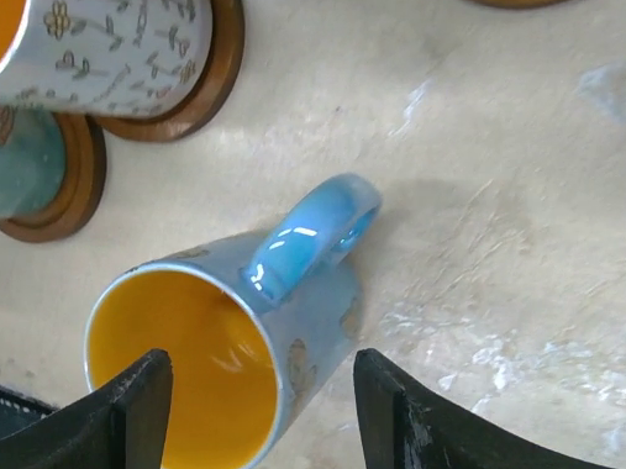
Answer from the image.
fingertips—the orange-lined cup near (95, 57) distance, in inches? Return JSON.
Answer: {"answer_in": 5.3}
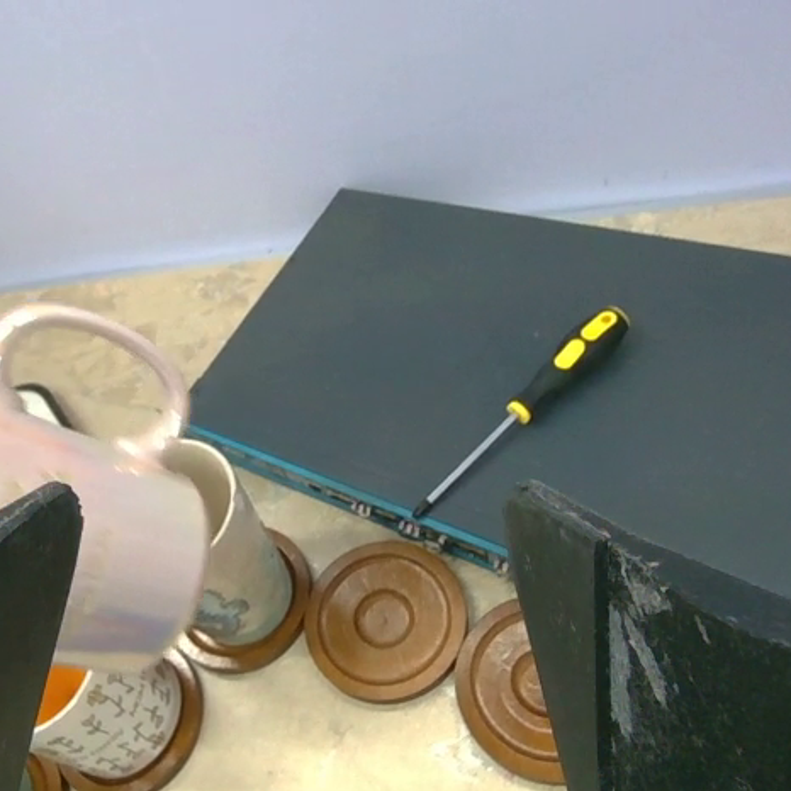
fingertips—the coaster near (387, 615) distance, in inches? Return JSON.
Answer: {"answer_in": 14.5}
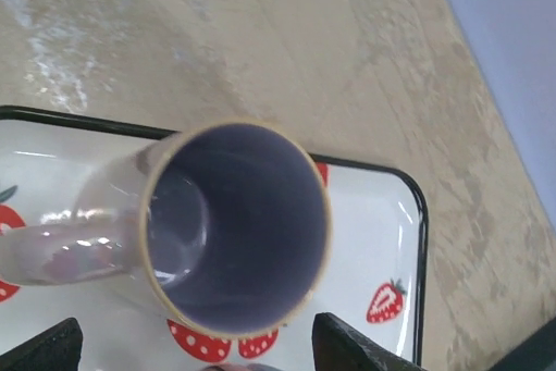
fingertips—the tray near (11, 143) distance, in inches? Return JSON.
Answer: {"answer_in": 6.3}
